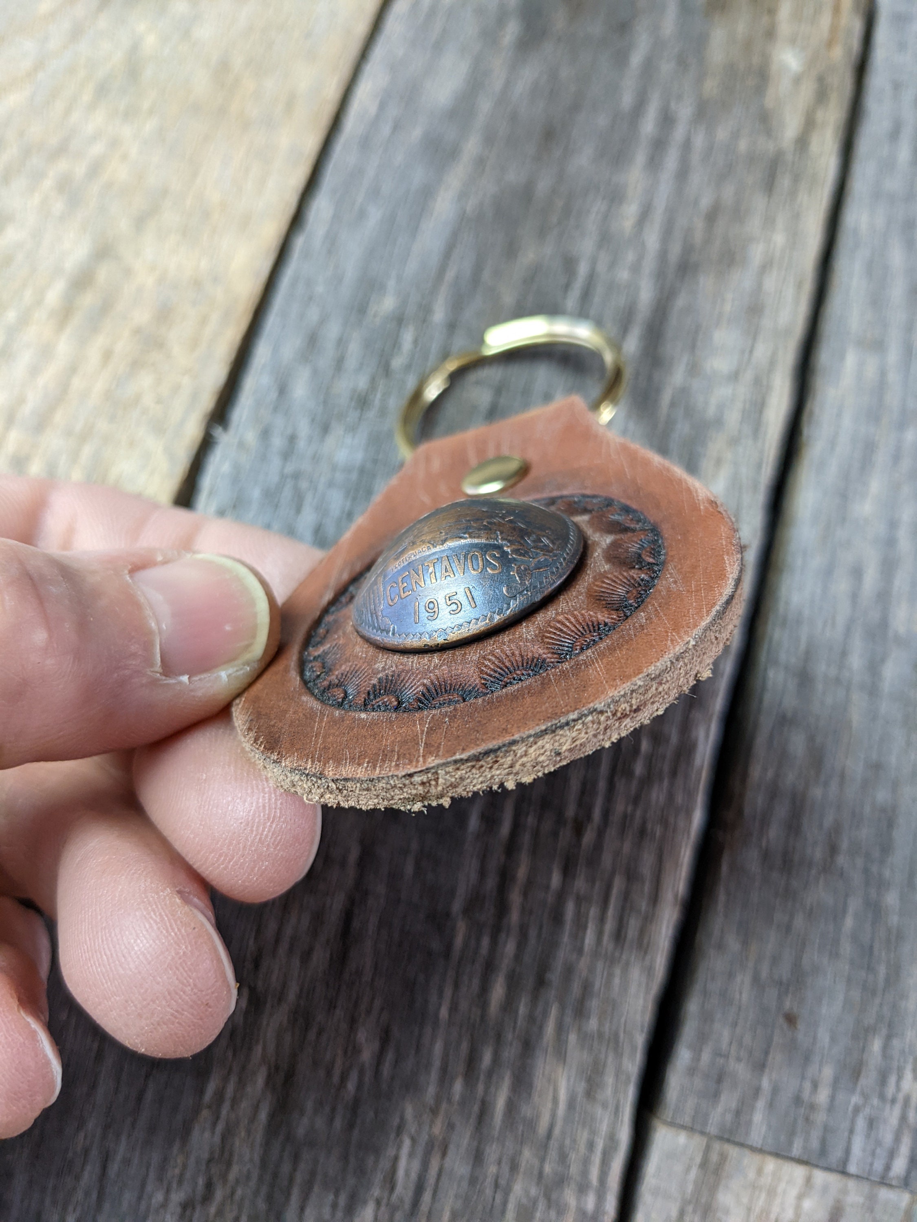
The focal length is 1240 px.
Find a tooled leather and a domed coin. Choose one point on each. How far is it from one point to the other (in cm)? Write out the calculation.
Tooled leather: at (542, 692), depth ≈ 12.7 cm
Domed coin: at (466, 573), depth ≈ 13.6 cm
Gap in the image plane ≈ 1.5 cm
Depth gap = 13.6 - 12.7 = 0.9 cm
Distance = √(gap in the image plane² + depth gap²) = √(1.5² + 0.9²) = 1.7 cm
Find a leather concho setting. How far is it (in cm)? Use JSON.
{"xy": [522, 662], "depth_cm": 13.1}
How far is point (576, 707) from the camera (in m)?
0.12
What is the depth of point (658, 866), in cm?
17.5
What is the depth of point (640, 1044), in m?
0.17
